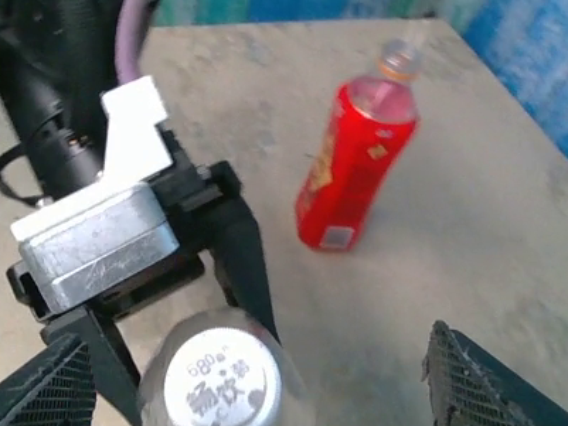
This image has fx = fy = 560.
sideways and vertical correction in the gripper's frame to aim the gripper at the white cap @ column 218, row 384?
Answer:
1.0 centimeters to the left, 3.8 centimeters down
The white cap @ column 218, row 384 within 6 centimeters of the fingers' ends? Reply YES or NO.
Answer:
YES
